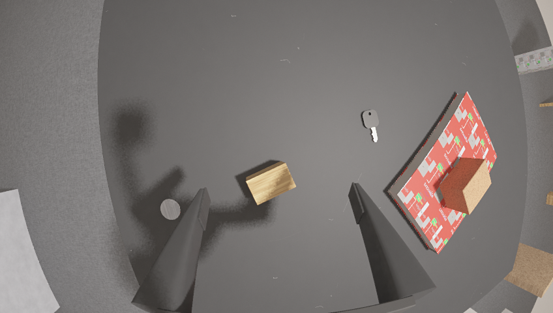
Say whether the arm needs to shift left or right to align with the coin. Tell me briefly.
That's left.
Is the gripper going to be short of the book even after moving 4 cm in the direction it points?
Yes
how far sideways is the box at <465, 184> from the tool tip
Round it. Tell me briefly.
Maybe 24 cm to the right.
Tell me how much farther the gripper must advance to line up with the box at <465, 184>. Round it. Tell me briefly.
Something like 3 cm.
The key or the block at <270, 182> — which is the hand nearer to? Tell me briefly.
The nearer one: the block.
